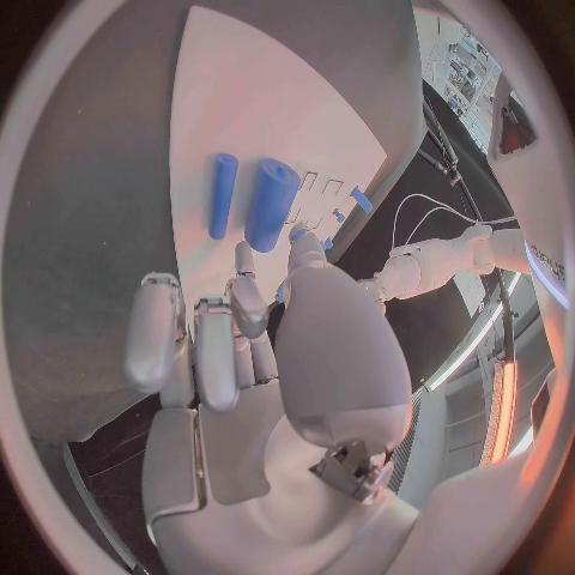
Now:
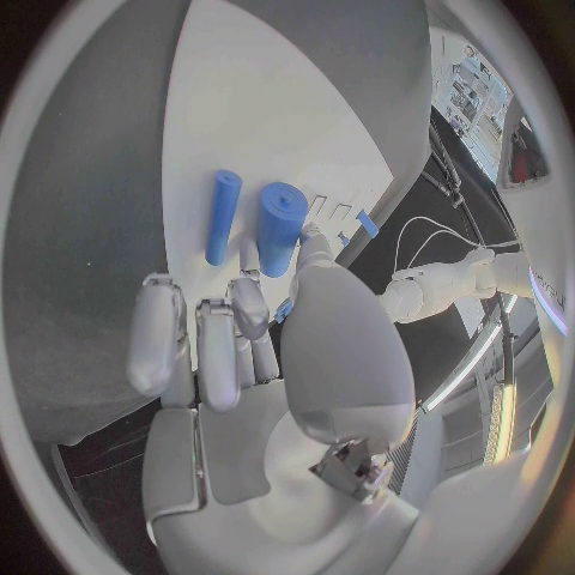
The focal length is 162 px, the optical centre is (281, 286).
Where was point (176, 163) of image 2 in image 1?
[182, 149]
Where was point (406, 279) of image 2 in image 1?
[404, 255]
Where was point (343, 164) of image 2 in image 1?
[332, 143]
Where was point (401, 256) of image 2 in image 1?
[399, 233]
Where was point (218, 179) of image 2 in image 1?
[218, 160]
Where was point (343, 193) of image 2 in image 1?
[334, 170]
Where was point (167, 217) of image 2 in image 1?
[174, 196]
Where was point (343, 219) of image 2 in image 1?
[335, 195]
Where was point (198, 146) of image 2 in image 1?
[200, 134]
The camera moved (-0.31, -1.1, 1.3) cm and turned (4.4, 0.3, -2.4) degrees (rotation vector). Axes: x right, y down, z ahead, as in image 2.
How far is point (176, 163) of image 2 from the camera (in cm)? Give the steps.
In image 1: (182, 149)
Lens distortion: too large to triangulate
Depth by eye ~ 5.7 cm
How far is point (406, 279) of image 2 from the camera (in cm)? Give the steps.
In image 1: (404, 255)
Lens distortion: too large to triangulate
Depth by eye ~ 33.3 cm
